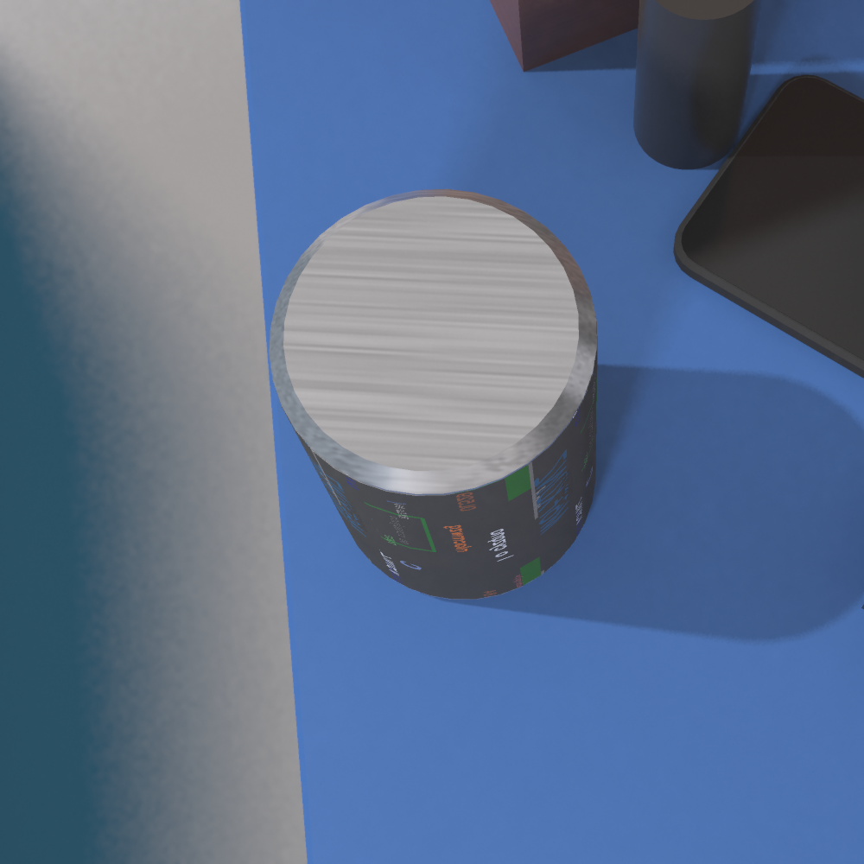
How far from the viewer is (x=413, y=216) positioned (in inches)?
14.13

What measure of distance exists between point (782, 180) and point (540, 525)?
0.144 meters

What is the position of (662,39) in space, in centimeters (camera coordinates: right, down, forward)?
(6.1, -10.5, 41.9)

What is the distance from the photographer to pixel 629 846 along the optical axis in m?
0.415

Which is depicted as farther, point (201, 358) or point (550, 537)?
point (201, 358)

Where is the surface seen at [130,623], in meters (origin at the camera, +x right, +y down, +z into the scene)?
(-0.206, 0.131, 1.075)

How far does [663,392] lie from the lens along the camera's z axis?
1.495ft

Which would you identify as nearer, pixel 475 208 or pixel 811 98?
pixel 475 208

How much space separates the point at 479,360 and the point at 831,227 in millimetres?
161

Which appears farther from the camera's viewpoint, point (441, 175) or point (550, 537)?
point (441, 175)

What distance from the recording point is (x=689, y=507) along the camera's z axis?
44.4 centimetres

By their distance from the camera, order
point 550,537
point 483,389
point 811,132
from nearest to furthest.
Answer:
point 483,389 → point 550,537 → point 811,132

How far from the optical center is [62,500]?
1109 millimetres

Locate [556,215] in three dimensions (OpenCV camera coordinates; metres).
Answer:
(0.038, -0.066, 0.477)

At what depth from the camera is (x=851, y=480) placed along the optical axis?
442 mm

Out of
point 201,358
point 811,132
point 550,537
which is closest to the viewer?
point 550,537

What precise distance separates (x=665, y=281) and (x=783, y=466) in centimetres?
6.6

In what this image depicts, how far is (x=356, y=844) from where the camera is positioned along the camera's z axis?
1.385ft

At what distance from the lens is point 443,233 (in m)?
0.357

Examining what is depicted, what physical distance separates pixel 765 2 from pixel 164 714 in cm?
70.5

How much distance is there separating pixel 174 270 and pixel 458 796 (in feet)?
2.599

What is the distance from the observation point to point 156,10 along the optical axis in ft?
4.054

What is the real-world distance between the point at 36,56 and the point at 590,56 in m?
0.840
